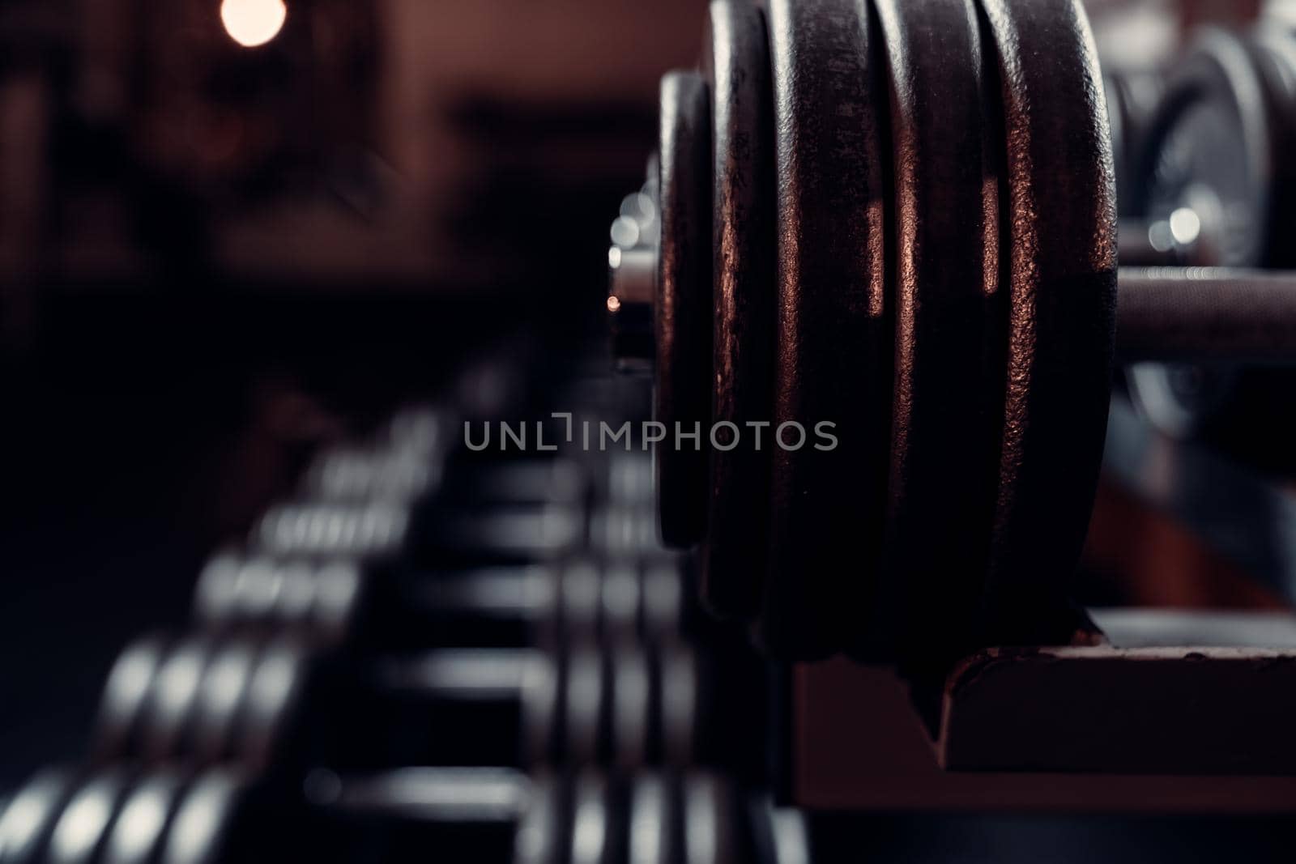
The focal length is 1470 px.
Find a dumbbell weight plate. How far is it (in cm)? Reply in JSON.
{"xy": [684, 308], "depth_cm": 44.6}
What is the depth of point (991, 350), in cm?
42.0
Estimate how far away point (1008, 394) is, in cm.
41.8
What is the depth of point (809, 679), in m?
0.553
